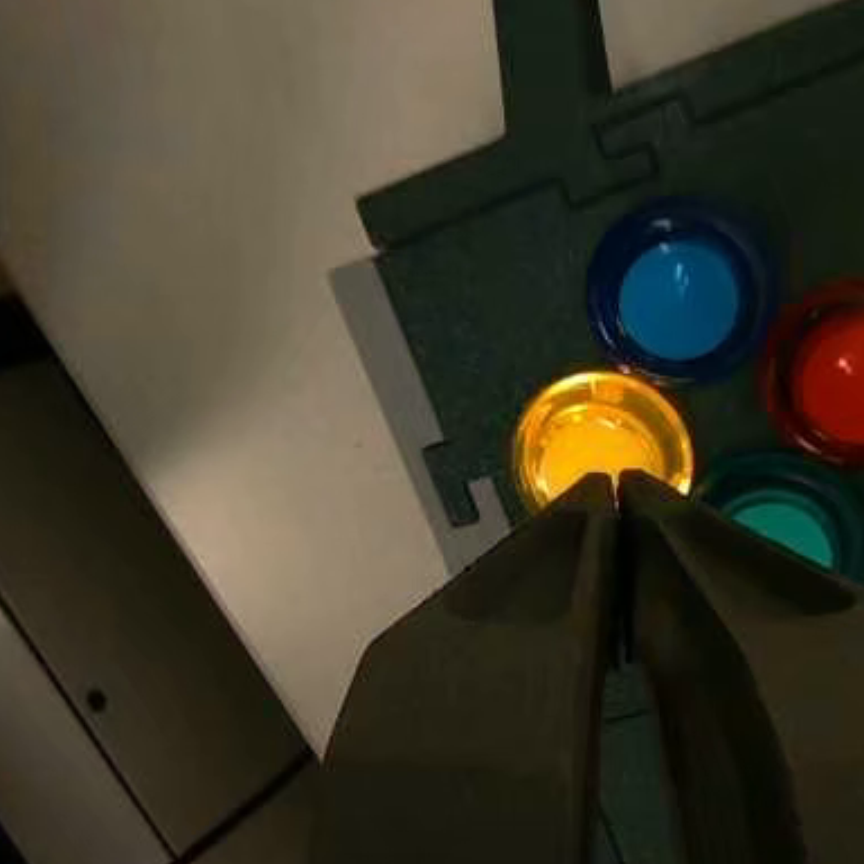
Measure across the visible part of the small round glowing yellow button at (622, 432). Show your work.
Actual span ≈ 3.3 cm
Edge pixels: (513, 446), (687, 425)
Apparent span = √((687 - 513)² + (446 - 425)²) = 175 px
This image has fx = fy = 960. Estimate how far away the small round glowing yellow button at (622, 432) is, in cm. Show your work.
Distance from the camera = focal length · actual span / apparent span = 960 · 3.3 / 175 = 18.1 cm
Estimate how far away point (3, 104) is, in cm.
29.1
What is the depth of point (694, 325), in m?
0.166
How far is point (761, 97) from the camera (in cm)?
16.4
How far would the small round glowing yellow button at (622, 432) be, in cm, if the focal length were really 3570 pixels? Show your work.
Distance from the camera = focal length · actual span / apparent span = 3570 · 3.3 / 175 = 67.3 cm
